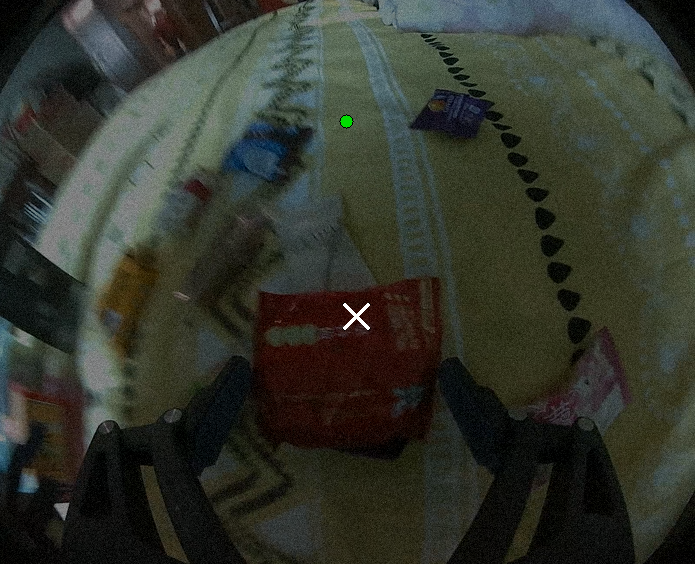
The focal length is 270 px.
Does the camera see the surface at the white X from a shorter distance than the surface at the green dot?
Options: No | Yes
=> Yes
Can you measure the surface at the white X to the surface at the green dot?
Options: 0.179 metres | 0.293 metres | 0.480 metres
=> 0.179 metres
